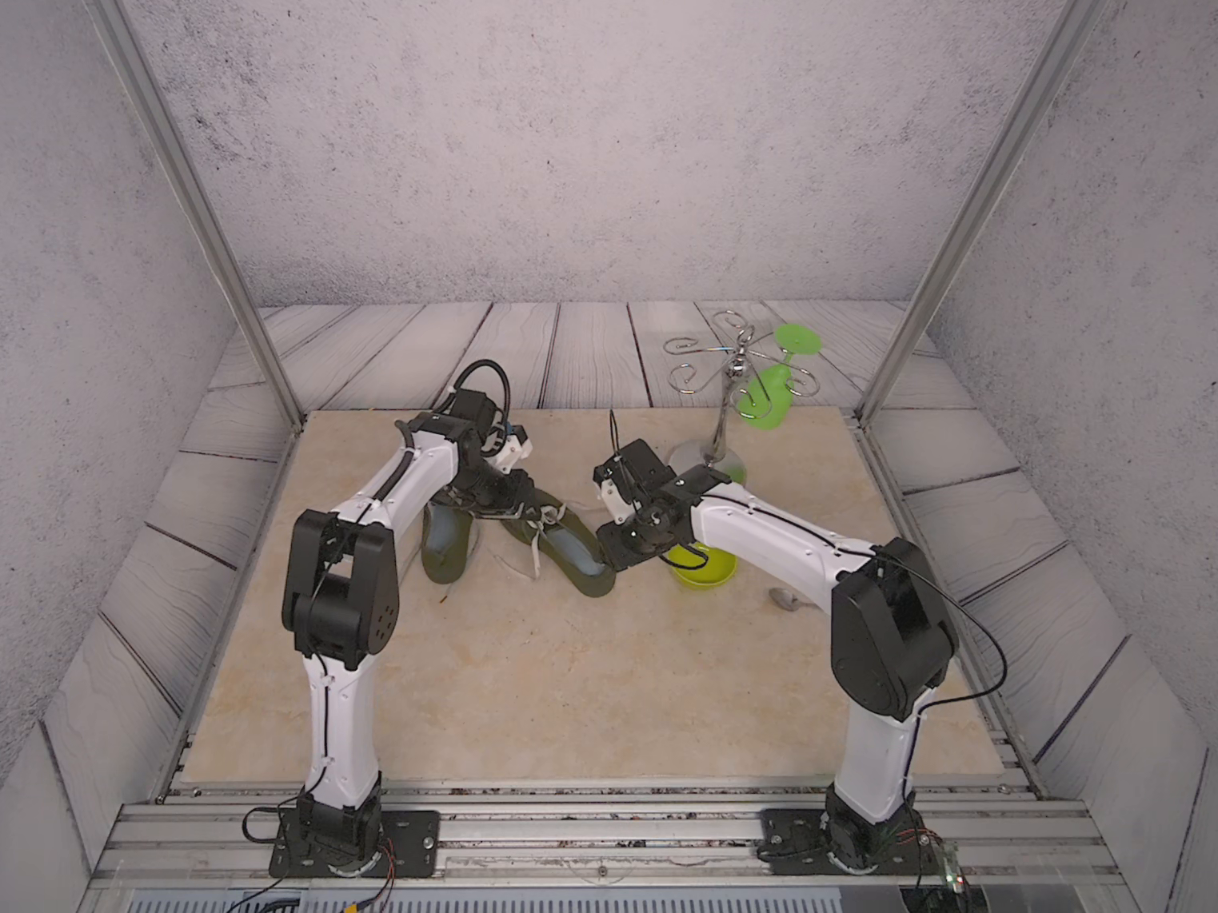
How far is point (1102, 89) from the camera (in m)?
0.73
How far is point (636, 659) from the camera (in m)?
0.91
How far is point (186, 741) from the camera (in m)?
0.85
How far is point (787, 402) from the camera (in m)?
1.03
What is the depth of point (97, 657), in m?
0.72
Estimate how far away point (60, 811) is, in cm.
67.9
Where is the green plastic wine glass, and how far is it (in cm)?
(772, 405), 102.0 cm
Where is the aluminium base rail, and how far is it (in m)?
(558, 836), 0.759 m
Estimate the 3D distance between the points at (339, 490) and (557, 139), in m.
0.70
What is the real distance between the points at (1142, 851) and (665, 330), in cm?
94.3
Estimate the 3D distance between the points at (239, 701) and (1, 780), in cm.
28.7
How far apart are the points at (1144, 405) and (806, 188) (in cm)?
51.2
